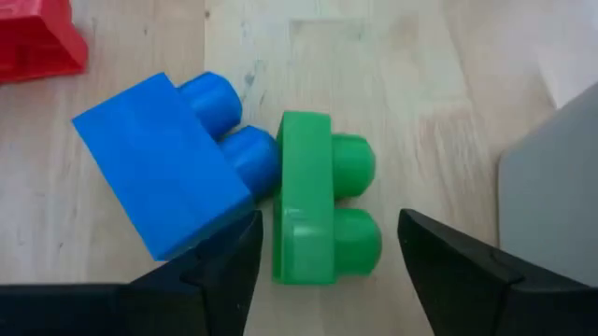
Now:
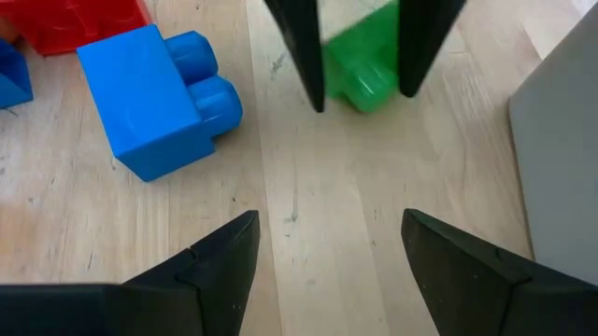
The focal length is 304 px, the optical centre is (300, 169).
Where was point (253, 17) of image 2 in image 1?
[213, 43]
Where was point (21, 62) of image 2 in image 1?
out of view
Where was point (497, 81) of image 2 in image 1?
[500, 138]
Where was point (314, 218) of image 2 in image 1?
[260, 313]
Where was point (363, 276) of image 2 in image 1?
out of view
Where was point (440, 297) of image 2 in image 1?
on the gripper
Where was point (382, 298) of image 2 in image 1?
out of view
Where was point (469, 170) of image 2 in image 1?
hidden
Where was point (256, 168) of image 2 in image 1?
hidden
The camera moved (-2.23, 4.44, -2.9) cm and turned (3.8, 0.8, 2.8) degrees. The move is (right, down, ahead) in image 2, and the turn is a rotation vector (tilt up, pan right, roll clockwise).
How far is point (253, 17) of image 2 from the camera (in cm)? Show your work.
Same point in image 1: (213, 43)
Lens distortion: small
Without the rotation = (213, 43) rotated by (-3.8, -0.8, -2.8) degrees = (205, 70)
Parallax in y = 70 − 17 = 53 px
Pixels from centre = 70 − 169 = -99 px
Depth = (focal length × move down − pixels from centre × move ahead) ÷ parallax = (304 × 4.44 − (-99) × (-2.9)) ÷ 53 = (1349.76 − 287.1) ÷ 53 = 1062.66 ÷ 53 = 20.1 cm
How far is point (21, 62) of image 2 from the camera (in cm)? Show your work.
Same point in image 1: out of view, so can't triangulate
Depth by eye ≈ 16.8 cm
